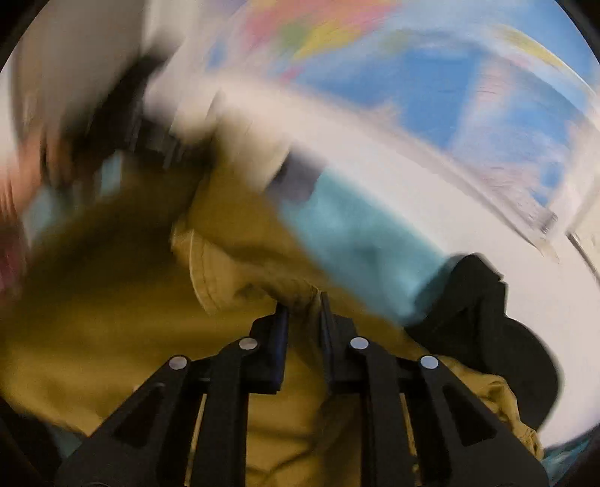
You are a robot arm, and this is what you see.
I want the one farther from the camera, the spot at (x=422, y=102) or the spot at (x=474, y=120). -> The spot at (x=422, y=102)
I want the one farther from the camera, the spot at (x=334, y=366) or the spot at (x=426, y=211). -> The spot at (x=426, y=211)
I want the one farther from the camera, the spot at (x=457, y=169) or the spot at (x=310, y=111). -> The spot at (x=310, y=111)
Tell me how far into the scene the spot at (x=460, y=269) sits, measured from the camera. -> 196 millimeters
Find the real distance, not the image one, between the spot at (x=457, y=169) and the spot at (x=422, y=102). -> 87 millimeters
